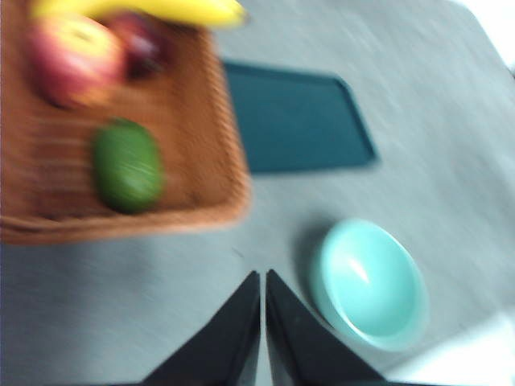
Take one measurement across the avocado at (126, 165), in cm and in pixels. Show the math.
Actual size ≈ 5.2 cm
Edges: (93, 174), (160, 158)
Size in the image = √((160 − 93)² + (174 − 158)²) = 69 px
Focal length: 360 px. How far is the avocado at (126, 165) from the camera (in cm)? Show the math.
Distance = focal length × actual size / size in the image = 360 × 5.2 / 69 = 27.1 cm
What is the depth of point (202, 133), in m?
0.353
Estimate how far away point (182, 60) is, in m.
0.390
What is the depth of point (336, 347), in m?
0.077
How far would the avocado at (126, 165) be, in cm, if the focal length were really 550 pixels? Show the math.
Distance = focal length × actual size / size in the image = 550 × 5.2 / 69 = 41.4 cm
